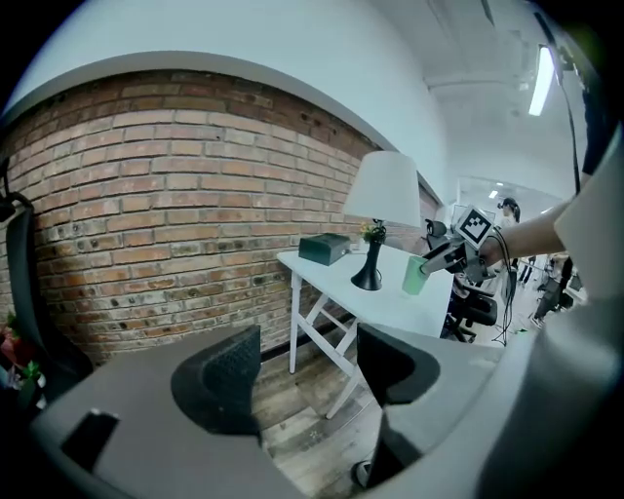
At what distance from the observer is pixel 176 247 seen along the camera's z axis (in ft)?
1.401

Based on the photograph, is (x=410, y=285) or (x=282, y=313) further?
(x=282, y=313)

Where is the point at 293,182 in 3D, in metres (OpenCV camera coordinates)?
(-0.082, -0.309, 0.631)

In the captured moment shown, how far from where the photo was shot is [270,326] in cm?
79.9

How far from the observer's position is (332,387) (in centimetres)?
71.9

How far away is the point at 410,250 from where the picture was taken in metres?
1.980

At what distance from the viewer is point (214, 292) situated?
1.831 feet

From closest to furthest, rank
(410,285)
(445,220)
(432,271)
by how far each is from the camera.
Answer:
(432,271)
(410,285)
(445,220)

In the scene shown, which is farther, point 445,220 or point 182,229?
point 445,220

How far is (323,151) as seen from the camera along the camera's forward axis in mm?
664

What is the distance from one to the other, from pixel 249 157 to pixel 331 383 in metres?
1.268

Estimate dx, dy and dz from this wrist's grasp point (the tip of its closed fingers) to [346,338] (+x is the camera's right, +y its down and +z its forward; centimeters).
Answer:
(10.5, 23.4, 33.2)

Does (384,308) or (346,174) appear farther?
(346,174)

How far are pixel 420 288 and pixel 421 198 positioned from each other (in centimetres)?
207.6

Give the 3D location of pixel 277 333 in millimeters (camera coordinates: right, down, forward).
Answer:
(-219, 520, 853)

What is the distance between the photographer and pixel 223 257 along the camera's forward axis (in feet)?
1.790

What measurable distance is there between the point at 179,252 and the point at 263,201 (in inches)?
15.00

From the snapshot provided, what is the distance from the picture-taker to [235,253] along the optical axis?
570 mm

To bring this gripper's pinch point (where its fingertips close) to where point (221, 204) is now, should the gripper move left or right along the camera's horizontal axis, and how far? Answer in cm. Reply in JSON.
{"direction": "left", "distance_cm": 34.1}

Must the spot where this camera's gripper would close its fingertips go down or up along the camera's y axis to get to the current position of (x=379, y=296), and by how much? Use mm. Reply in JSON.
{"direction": "down", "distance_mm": 74}

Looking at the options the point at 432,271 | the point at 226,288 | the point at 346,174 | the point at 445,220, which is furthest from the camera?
the point at 445,220

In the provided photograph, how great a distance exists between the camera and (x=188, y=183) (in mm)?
396

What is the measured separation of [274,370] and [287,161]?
117.9cm

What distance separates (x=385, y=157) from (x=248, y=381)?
43.6cm

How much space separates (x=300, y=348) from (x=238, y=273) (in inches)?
30.47

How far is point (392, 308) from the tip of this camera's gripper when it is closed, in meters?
0.312

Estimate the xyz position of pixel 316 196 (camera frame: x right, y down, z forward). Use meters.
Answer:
(0.021, -0.277, 0.722)
